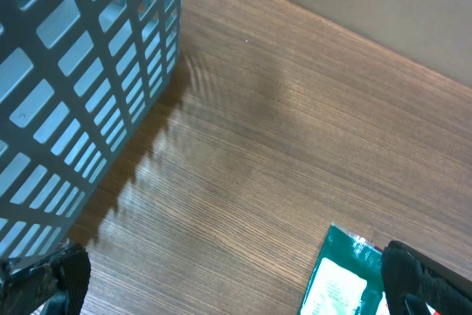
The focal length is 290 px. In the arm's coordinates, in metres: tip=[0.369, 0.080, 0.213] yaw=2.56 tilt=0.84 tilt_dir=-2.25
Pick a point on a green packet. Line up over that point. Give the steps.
Green packet: pixel (344, 288)
Spot straight below the gripper: (213, 266)
Offset right in the image ≈ 0.141 m
Offset up in the image ≈ -0.021 m
Image right, in the arm's axes = (cos(yaw), sin(yaw)) = (cos(2.56), sin(2.56)) = (-0.836, 0.549)
Image up, in the arm's axes = (-sin(yaw), cos(yaw)) = (-0.549, -0.836)
Move = offset right × image right + offset up × image up = 0.141 × (-0.836, 0.549) + (-0.021) × (-0.549, -0.836) = (-0.106, 0.095) m
Goal = tip + move = (0.369, 0.080) + (-0.106, 0.095) = (0.263, 0.175) m
Distance to move = √((-0.106)² + 0.095²) = 0.142 m
Lined up already (within 0.02 m)? 0.142 ≥ 0.02, so no
